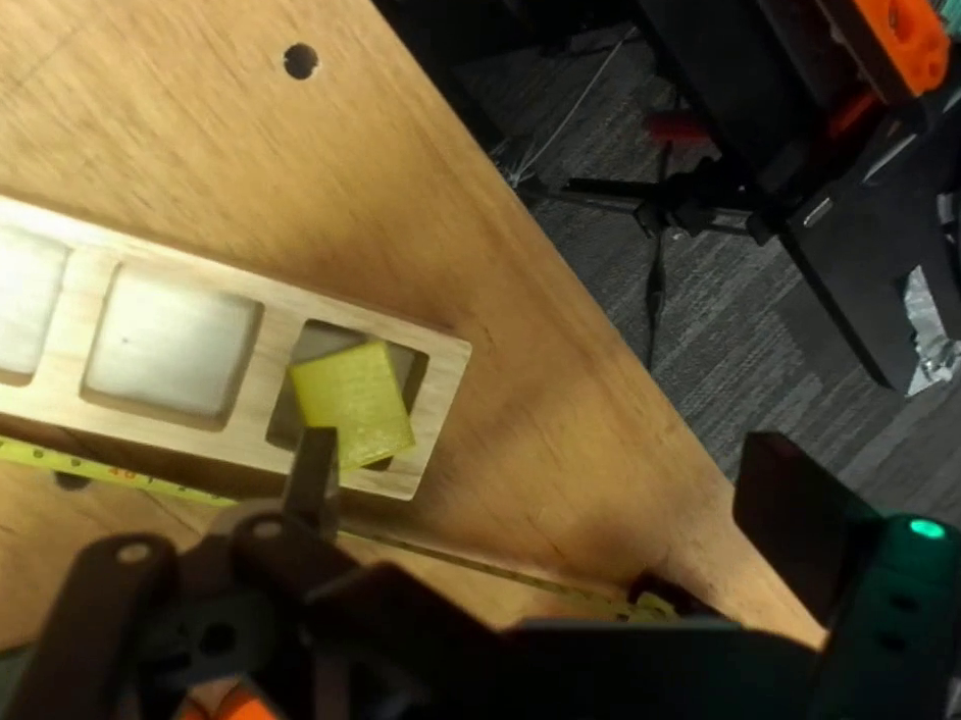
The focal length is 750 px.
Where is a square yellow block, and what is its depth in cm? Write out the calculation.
Position in the image: (345, 381)
Endpoints: (335, 353), (370, 463)
Size in pixels = √((370 − 335)² + (463 − 353)²) = 115 px
Real size ≈ 3.2 cm
Depth = focal length × real size ÷ size in pixels = 750 × 3.2 ÷ 115 = 20.9 cm
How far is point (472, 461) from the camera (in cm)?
24.9
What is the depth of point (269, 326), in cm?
20.4
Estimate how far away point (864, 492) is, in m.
1.615
